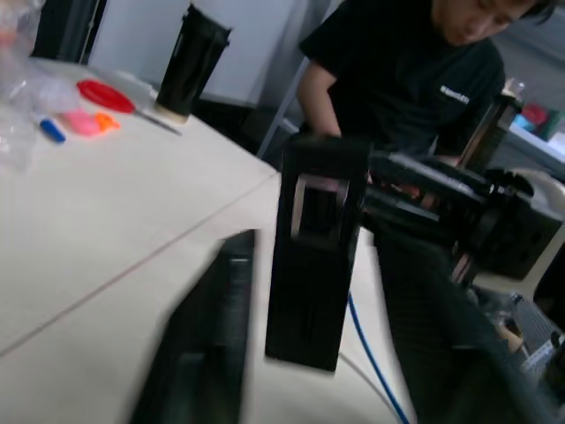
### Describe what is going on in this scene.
A tilted view shows a pale tabletop with a black upright block-like object between two blurry dark gripper fingers. Behind it, a person is looking down, next to some black mechanical equipment. Small colourful items and clear plastic lie at the far left of the table.

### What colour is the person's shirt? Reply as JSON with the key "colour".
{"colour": "black"}

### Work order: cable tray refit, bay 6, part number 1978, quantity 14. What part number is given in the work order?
The part number is 1978.

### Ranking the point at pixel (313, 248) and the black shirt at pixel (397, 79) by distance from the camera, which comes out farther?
The black shirt

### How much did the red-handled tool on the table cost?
The photo can't show what it cost, so I can't tell.

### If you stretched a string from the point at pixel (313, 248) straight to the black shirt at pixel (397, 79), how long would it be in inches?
35.8 inches

